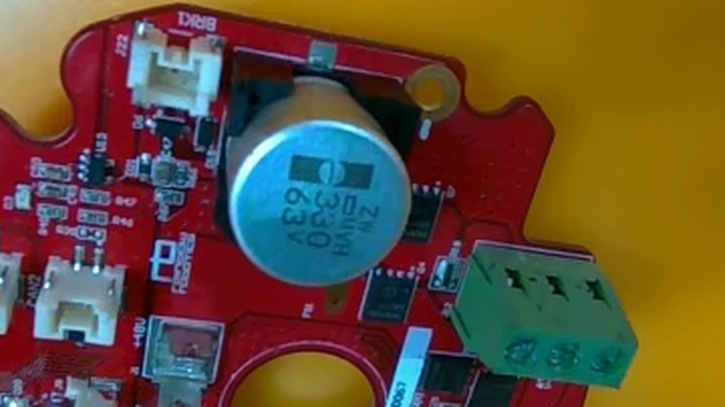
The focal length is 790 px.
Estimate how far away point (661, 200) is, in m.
0.096
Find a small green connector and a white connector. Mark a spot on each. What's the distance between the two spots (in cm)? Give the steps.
Small green connector: pixel (510, 311), depth ≈ 8.6 cm
White connector: pixel (156, 73), depth ≈ 7.6 cm
Difference across the image ≈ 4.3 cm
Depth difference = 8.6 - 7.6 = 1.0 cm
Straight-line distance = sqrt(difference across the image^2 + depth difference^2) = sqrt(4.3^2 + 1.0^2) = 4.4 cm
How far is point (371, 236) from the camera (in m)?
0.076
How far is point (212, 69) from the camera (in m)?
0.075
